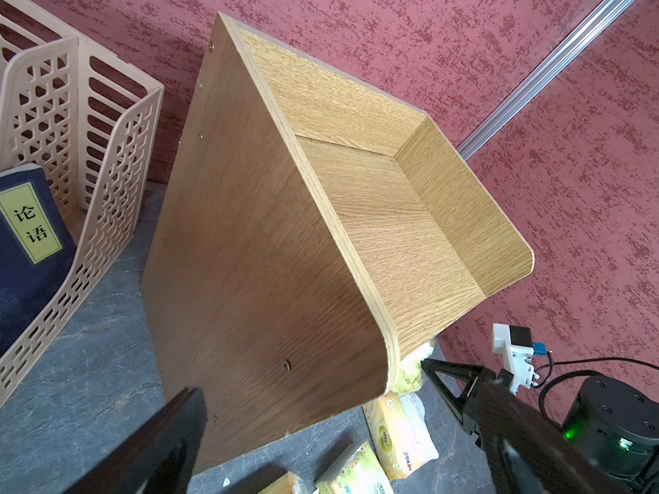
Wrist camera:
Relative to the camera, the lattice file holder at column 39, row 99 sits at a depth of 28 cm.
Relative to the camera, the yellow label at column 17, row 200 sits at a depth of 29 cm.
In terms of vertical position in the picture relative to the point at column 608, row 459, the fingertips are further up.
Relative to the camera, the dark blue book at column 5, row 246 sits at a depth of 30 cm.
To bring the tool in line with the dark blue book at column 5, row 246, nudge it left.
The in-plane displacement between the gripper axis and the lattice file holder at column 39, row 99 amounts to 30 cm to the left and 7 cm up.
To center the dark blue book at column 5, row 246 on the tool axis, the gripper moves 35 cm to the left and 5 cm down.
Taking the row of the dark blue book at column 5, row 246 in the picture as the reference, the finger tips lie below it.
